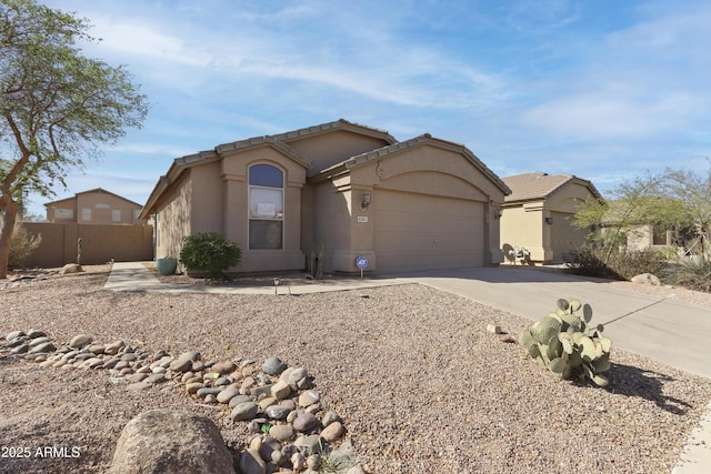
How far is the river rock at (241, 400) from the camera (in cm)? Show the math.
Edge pixels: (228, 406), (251, 397)
Physical size ≈ 24.7 cm
Size in pixels = √((251 - 228)² + (406 - 397)²) = 25 px
Focal length ≈ 370 px
Distance from the camera = focal length · physical size / size in pixels = 370 · 24.7 / 25 = 365.6 cm
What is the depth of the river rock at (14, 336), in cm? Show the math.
Edge pixels: (4, 339), (24, 331)
Physical size ≈ 30.7 cm
Size in pixels = √((24 - 4)² + (339 - 331)²) = 22 px
Distance from the camera = focal length · physical size / size in pixels = 370 · 30.7 / 22 = 516.3 cm
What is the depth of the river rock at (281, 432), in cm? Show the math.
Edge pixels: (268, 432), (294, 432)
Physical size ≈ 22.7 cm
Size in pixels = 294 - 268 = 26 px
Distance from the camera = focal length · physical size / size in pixels = 370 · 22.7 / 26 = 323.0 cm
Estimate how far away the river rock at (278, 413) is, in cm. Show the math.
Edge pixels: (265, 410), (289, 413)
Physical size ≈ 22.6 cm
Size in pixels = √((289 - 265)² + (413 - 410)²) = 24 px
Distance from the camera = focal length · physical size / size in pixels = 370 · 22.6 / 24 = 348.4 cm
